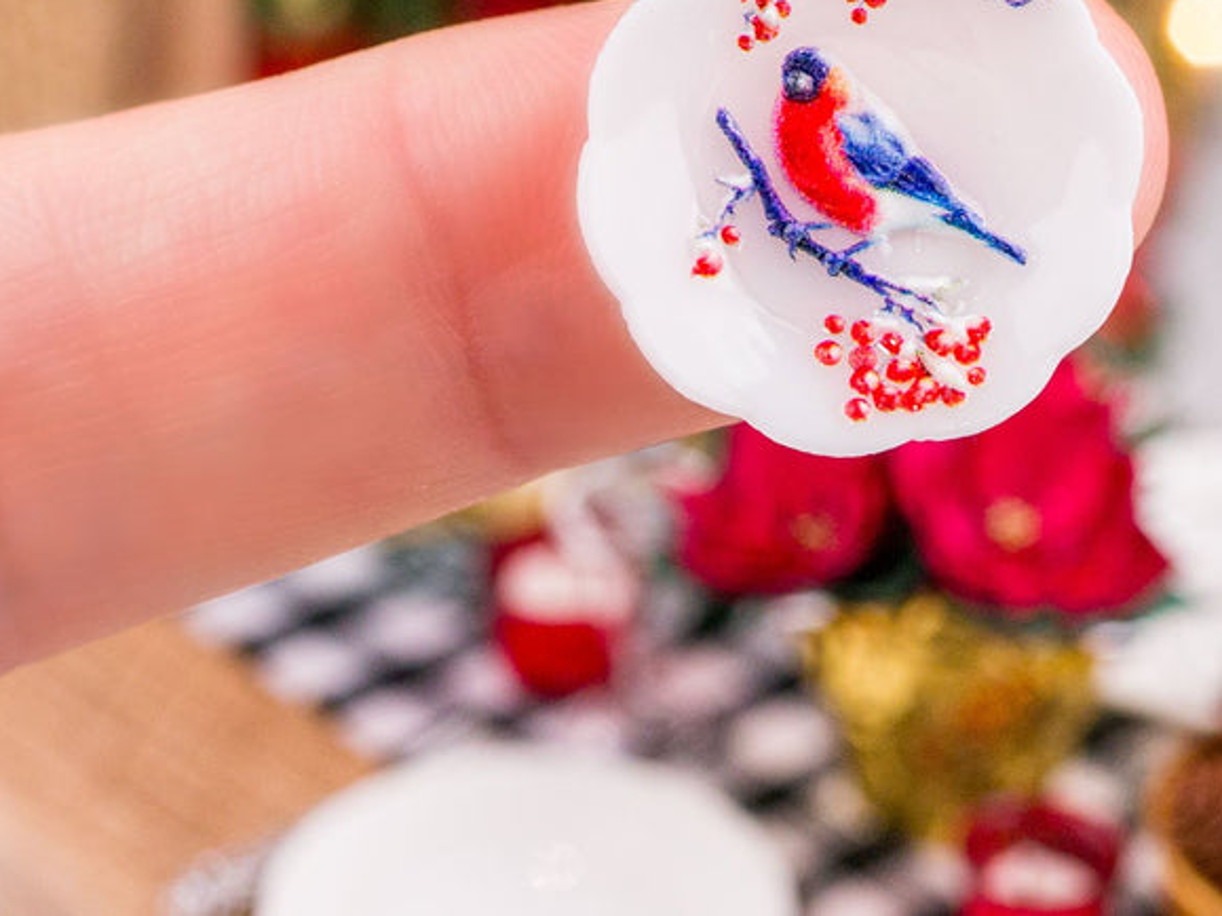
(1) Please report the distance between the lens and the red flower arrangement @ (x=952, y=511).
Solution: It's roughly 13.6 cm from the lens.
